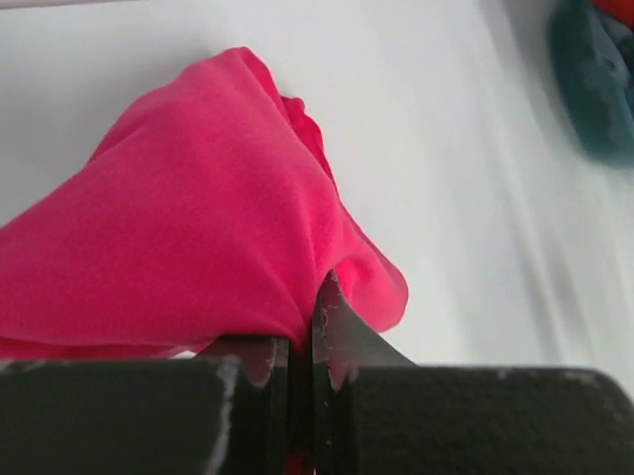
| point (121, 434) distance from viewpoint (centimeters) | 3.0 |
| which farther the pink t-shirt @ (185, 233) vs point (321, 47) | point (321, 47) |
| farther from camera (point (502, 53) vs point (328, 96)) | point (502, 53) |
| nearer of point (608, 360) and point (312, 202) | point (312, 202) |
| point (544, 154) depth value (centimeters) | 48.8 |
